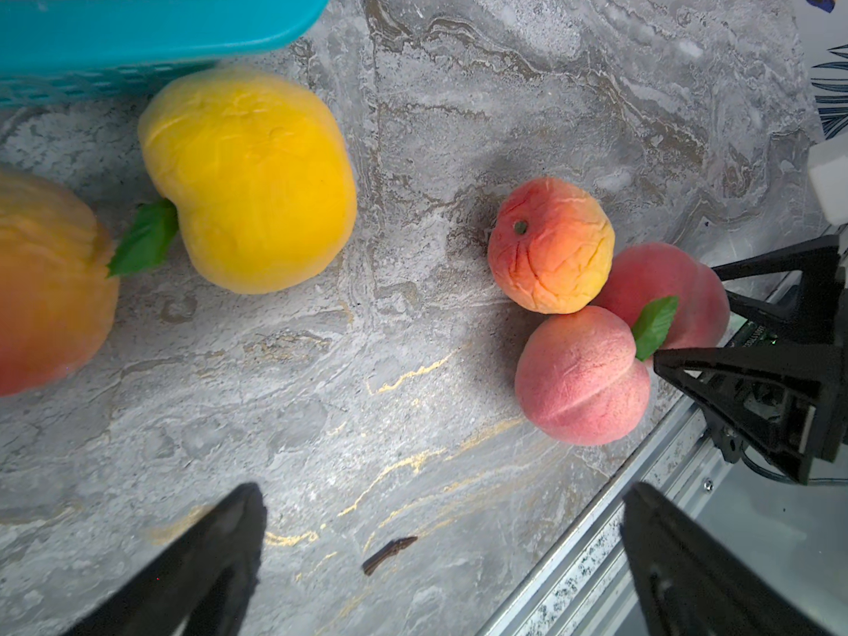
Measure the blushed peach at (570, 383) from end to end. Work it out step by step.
True span ≈ 6.6 cm
Edges: (520, 405), (634, 357)
Apparent span = √((634 − 520)² + (405 − 357)²) = 124 px
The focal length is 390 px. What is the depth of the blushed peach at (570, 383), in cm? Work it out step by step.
Depth = focal length × true span ÷ apparent span = 390 × 6.6 ÷ 124 = 20.8 cm
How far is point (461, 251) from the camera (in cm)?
24.1
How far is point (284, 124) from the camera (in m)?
0.133
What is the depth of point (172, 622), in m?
0.067
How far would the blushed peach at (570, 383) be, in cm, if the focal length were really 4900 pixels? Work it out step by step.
Depth = focal length × true span ÷ apparent span = 4900 × 6.6 ÷ 124 = 260.8 cm
